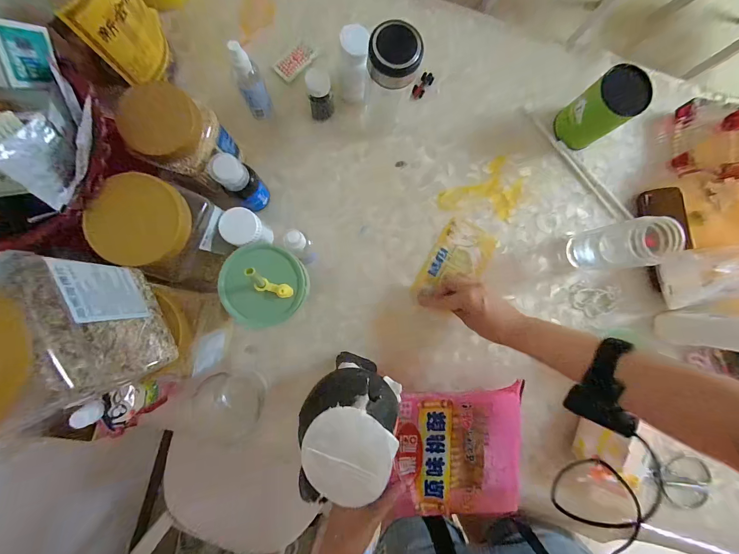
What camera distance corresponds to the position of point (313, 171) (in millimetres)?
528

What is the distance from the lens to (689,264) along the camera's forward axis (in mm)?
464

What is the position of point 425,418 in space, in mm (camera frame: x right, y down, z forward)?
(78, 196, 438)

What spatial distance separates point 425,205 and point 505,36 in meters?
0.337

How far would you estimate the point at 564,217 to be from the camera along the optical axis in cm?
52.6

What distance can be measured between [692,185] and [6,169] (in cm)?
90.5

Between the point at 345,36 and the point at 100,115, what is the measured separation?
298 millimetres

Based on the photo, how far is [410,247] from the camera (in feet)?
1.707

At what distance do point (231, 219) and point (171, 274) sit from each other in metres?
0.097

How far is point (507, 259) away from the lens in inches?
20.47

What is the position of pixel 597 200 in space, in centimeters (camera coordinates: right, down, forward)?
(38.1, -12.9, 52.9)

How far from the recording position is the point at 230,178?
387 mm

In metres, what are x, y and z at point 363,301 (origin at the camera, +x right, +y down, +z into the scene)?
(-0.010, 0.040, 0.522)

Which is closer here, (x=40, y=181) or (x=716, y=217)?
(x=40, y=181)

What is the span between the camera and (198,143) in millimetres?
373

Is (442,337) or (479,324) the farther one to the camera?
(442,337)

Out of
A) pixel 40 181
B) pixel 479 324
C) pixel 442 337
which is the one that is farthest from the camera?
pixel 442 337

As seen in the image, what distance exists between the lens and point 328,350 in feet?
1.661

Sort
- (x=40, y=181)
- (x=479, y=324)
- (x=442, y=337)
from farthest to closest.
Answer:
(x=442, y=337) → (x=479, y=324) → (x=40, y=181)

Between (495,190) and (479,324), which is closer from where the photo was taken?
(479,324)

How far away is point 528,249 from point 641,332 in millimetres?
245

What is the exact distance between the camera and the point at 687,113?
0.518 metres

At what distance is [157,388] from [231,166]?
31.4 cm
